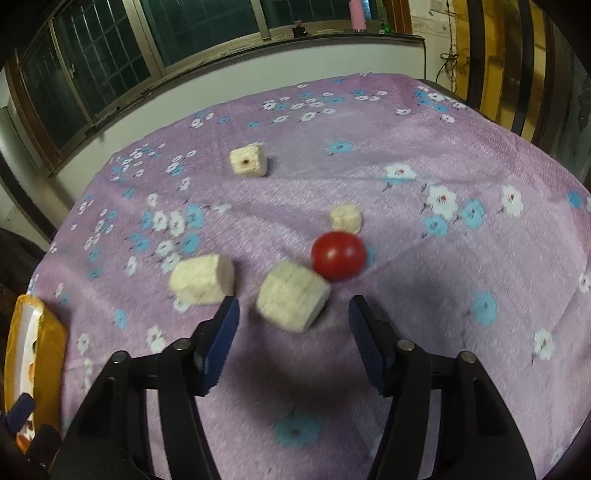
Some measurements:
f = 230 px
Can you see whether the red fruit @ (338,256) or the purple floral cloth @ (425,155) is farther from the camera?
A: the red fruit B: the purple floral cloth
B
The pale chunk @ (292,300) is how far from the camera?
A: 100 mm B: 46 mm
A
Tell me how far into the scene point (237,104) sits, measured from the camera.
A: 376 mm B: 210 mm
A
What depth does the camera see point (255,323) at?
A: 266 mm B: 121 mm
B
